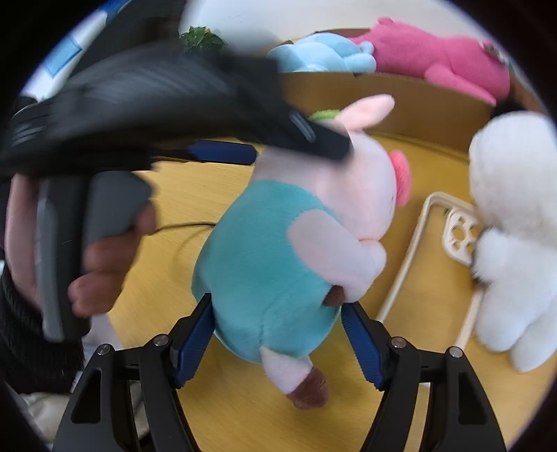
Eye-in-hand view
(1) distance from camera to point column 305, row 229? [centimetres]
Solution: Around 9.9 centimetres
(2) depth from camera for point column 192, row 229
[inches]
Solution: Around 10.2 inches
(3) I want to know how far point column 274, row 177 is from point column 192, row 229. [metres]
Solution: Around 0.183 metres
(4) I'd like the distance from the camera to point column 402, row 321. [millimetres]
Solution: Around 138 millimetres
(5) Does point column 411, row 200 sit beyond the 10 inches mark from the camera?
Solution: No
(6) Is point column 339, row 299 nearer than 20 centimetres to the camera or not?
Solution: Yes
